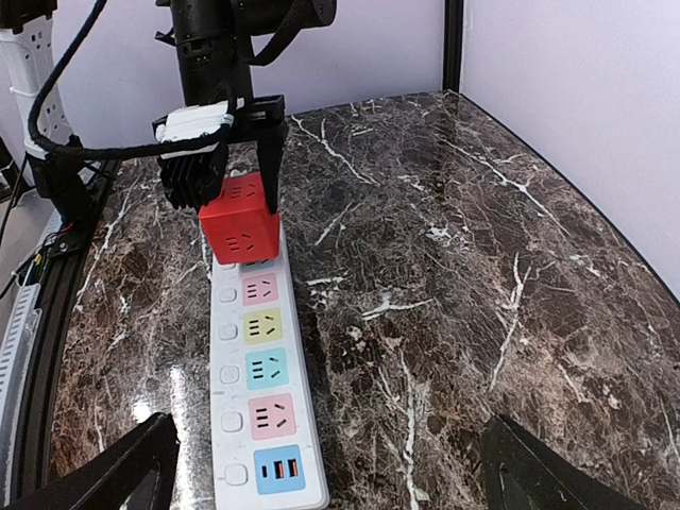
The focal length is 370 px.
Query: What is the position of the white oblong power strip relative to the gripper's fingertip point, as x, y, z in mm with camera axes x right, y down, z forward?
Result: -44, 94, 133
